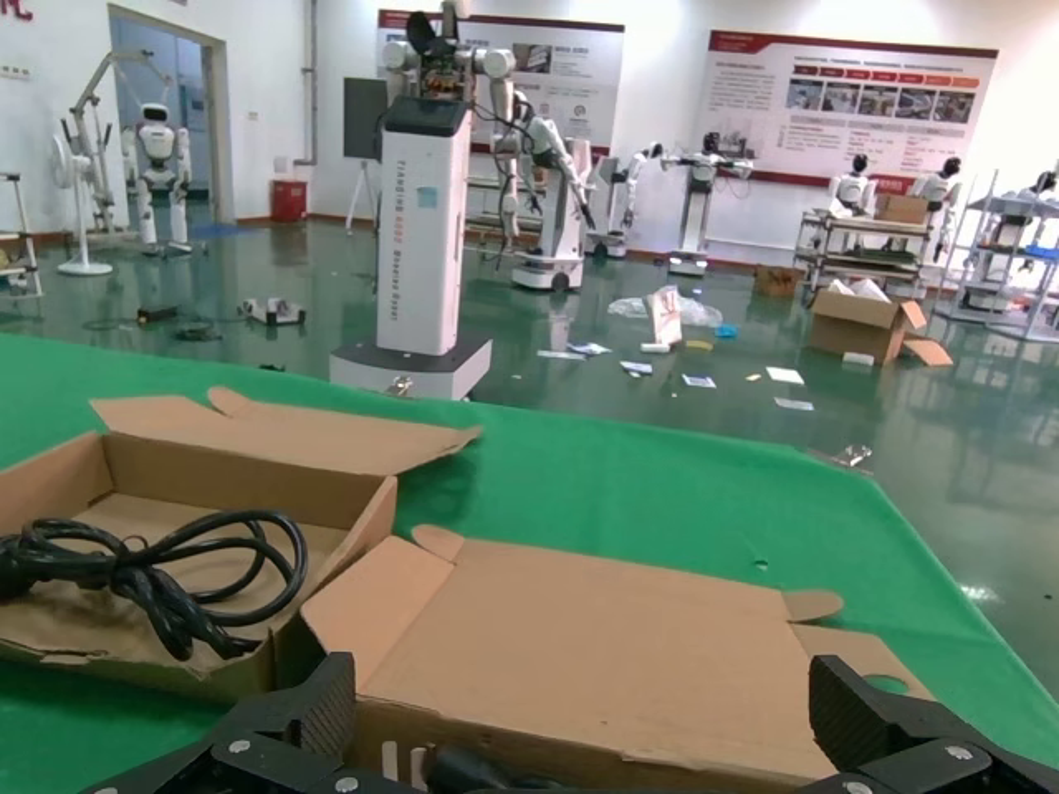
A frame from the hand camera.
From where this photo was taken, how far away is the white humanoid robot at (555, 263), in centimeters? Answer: 566.9 cm
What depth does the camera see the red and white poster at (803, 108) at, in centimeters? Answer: 620.5 cm
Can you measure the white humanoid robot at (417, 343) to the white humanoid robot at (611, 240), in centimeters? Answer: 461.9 cm
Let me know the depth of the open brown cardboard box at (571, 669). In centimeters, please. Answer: 34.0 cm
